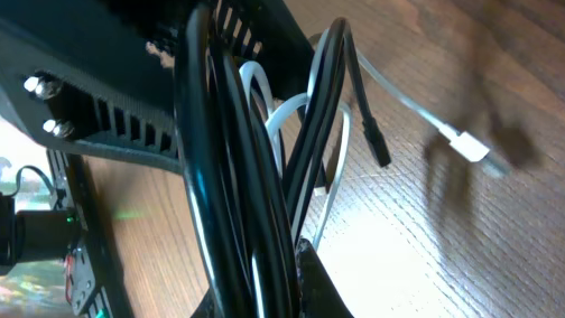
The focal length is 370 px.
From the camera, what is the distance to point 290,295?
6.4cm

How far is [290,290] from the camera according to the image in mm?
64

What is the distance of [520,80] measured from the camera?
18.3 cm

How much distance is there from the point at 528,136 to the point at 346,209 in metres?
0.106

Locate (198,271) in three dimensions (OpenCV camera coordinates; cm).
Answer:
(-7.6, 10.2, 32.9)

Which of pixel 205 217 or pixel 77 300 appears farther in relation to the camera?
pixel 77 300

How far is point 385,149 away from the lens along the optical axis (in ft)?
0.727

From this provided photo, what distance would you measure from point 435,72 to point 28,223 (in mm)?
449

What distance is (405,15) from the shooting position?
8.86 inches

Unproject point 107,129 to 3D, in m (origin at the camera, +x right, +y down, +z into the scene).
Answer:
(-0.054, -0.009, 0.109)

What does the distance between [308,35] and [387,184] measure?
0.417 feet

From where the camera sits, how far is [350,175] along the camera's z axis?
239 mm

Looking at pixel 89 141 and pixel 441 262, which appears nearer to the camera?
pixel 89 141

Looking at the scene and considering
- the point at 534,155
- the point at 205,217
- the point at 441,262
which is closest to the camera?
the point at 205,217

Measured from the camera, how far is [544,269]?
171mm

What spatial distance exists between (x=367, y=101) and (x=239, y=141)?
0.579 ft

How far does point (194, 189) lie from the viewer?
0.062m

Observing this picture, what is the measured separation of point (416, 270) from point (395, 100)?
0.327ft

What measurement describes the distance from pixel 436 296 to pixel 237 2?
178mm

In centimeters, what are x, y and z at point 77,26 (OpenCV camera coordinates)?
(-4.3, -2.8, 7.3)

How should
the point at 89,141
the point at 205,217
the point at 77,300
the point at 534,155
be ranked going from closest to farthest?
the point at 205,217
the point at 89,141
the point at 534,155
the point at 77,300

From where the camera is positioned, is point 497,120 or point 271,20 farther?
point 497,120

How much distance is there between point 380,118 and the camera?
22.9 cm
